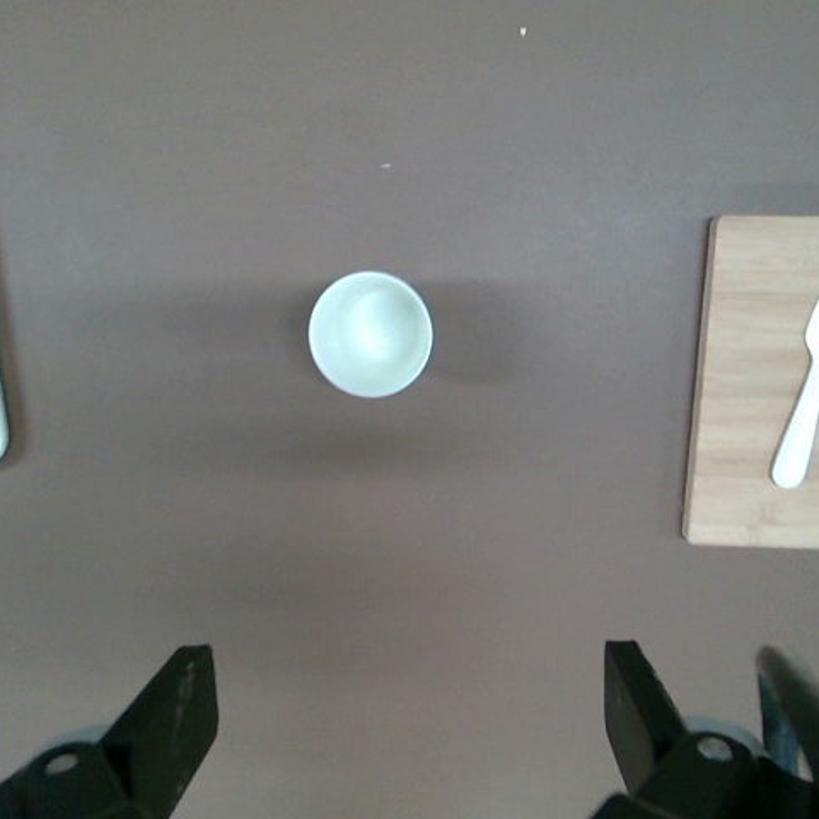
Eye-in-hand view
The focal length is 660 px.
Q: If the gripper were to line up with the cup @ x=371, y=328, would it shift left or right?
A: Left.
Q: how far is the cup @ x=371, y=328 in front of gripper along the direction its pointing
A: 11.5 in.
